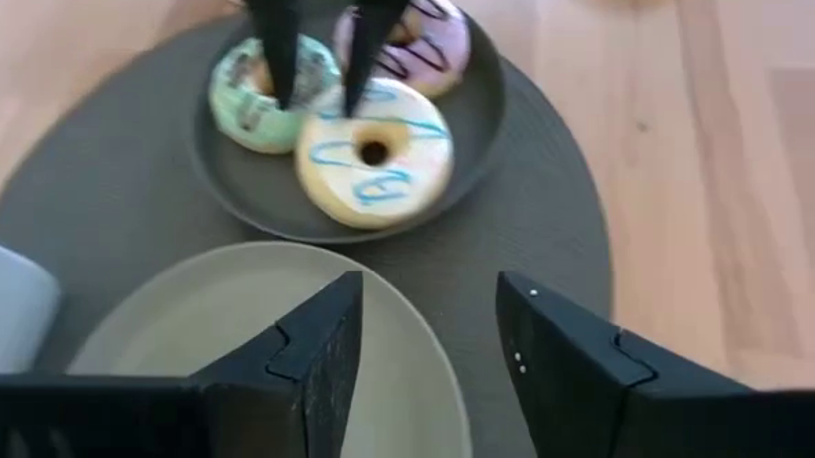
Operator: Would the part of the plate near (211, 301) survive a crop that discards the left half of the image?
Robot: no
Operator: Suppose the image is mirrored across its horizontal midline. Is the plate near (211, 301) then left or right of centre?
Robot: left
